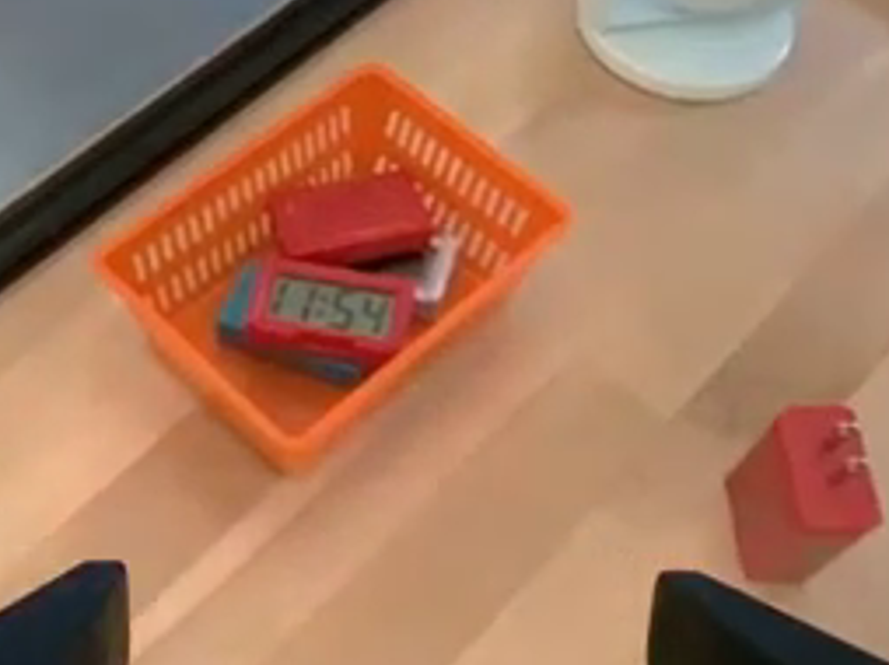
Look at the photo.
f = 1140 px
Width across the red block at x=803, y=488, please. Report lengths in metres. 0.05 m.
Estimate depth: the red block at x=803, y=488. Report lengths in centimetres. 38 cm.
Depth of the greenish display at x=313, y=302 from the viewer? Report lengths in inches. 17 in.
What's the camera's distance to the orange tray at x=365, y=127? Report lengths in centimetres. 49 cm.
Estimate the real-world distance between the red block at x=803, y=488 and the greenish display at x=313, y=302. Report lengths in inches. 7 in.
